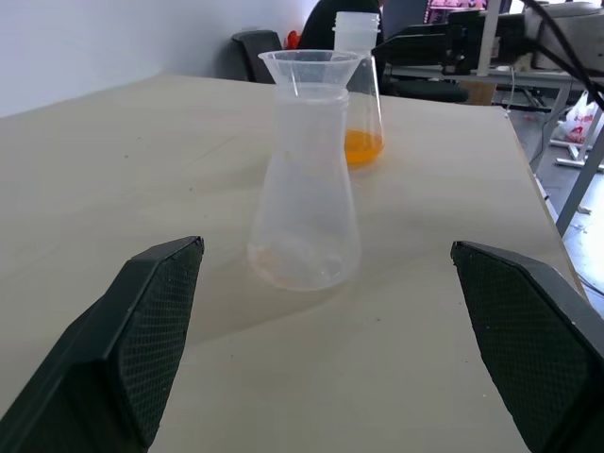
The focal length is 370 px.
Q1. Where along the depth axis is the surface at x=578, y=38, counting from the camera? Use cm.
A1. 27.6 centimeters

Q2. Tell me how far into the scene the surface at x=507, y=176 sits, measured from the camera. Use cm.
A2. 45.1 centimeters

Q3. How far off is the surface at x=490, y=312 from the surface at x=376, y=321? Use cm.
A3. 15.9 centimeters

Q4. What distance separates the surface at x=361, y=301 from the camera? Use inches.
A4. 9.9 inches

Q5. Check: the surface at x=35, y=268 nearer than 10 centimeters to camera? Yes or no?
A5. No

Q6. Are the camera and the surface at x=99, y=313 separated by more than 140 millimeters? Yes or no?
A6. No

